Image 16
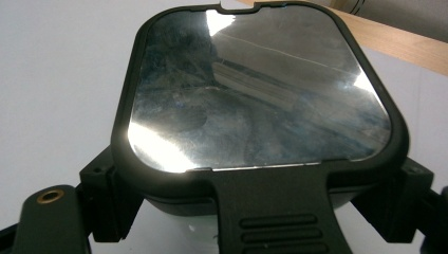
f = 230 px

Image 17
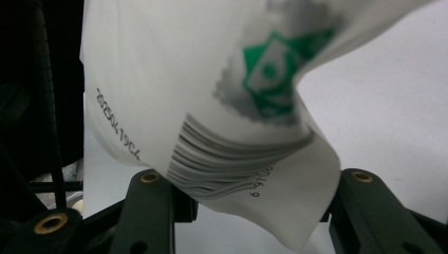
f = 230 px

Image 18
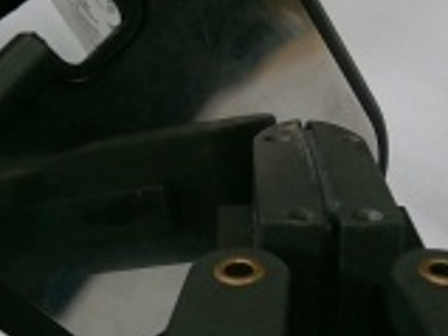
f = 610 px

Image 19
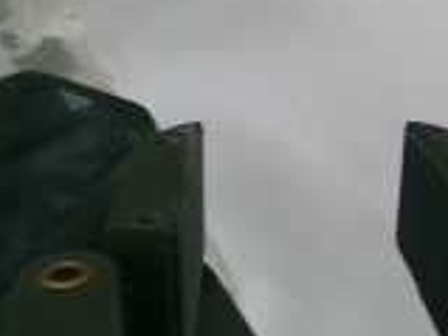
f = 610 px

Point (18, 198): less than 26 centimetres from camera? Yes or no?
yes
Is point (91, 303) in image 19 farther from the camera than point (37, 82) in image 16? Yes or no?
no
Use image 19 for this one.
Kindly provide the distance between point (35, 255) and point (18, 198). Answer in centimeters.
1.9 centimetres
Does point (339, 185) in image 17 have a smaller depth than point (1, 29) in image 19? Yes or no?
yes
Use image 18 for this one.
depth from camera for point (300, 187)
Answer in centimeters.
9.1 centimetres
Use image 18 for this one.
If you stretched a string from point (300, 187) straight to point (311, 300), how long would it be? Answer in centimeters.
1.7 centimetres
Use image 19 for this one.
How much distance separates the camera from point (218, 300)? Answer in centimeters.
15.0 centimetres
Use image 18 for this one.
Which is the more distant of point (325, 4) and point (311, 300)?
point (325, 4)
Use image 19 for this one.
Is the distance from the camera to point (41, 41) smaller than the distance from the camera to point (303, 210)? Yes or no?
no
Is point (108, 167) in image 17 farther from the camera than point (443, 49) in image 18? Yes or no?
no
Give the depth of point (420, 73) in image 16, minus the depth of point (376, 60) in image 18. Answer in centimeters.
-9.6 centimetres
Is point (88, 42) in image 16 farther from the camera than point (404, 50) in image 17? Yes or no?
yes
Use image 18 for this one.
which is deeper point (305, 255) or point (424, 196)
point (424, 196)
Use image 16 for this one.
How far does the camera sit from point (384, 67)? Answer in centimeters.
19.8 centimetres
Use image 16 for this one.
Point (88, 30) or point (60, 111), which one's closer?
point (60, 111)
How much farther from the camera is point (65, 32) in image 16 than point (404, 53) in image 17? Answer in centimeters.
4.3 centimetres
